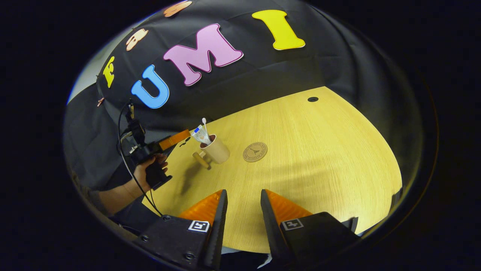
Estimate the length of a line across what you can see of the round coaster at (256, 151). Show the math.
Physical span ≈ 8.8 cm
Edges: (243, 158), (266, 146)
Span in the image = √((266 - 243)² + (158 - 146)²) = 26 px
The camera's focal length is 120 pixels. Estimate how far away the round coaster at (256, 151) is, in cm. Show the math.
Depth = focal length × physical span / span in the image = 120 × 8.8 / 26 = 40.6 cm
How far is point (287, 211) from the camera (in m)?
0.088
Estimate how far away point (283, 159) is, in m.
0.317
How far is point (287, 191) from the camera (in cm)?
23.5
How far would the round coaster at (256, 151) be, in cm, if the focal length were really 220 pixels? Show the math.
Depth = focal length × physical span / span in the image = 220 × 8.8 / 26 = 74.5 cm
